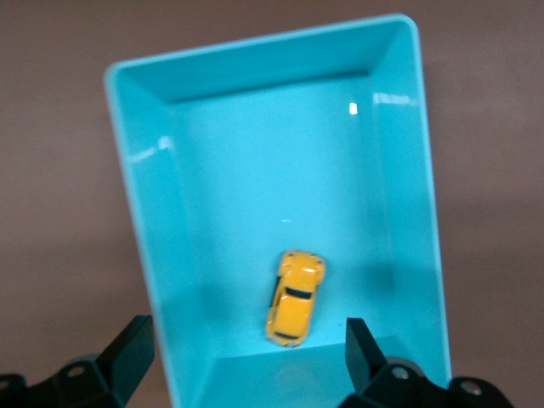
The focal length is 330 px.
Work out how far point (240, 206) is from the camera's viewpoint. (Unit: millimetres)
360
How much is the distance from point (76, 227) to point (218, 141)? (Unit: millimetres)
190
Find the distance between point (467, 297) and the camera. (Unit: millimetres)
369
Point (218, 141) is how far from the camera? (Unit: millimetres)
353
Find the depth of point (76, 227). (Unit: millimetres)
369
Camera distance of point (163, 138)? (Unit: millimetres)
336
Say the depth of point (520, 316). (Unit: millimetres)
370
